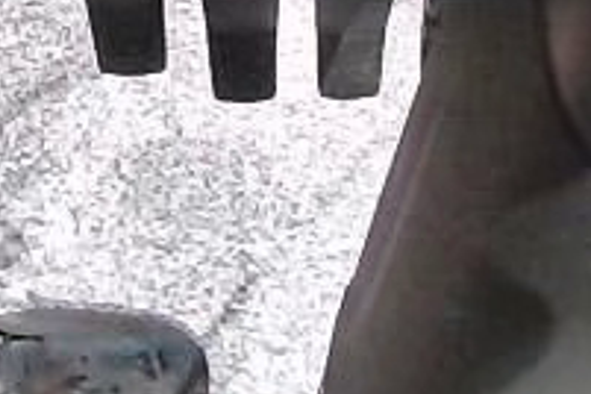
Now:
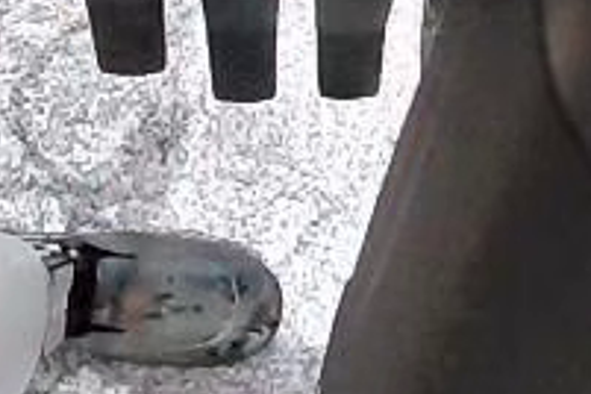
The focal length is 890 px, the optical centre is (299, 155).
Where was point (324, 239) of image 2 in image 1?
[253, 305]
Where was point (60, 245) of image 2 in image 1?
out of view
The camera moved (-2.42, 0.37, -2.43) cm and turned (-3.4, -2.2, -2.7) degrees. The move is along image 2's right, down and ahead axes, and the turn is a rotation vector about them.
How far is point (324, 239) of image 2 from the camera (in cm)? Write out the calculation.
In image 1: (253, 305)
Lens distortion: small
Corrected for the turn = (253, 305) rotated by (3.4, 2.2, 2.7) degrees = (282, 250)
Shift in x = 282 − 324 = -42 px
Pixels from centre = 282 − 299 = -17 px
Depth = (focal length × move right − pixels from centre × move ahead) ÷ shift = (890 × (-2.42) − (-17) × (-2.43)) ÷ (-42) = (-2153.8 − 41.31) ÷ (-42) = -2195.11 ÷ (-42) = 52.3 cm
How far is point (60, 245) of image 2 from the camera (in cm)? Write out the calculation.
In image 1: out of view, so can't triangulate
Depth by eye ≈ 45.3 cm
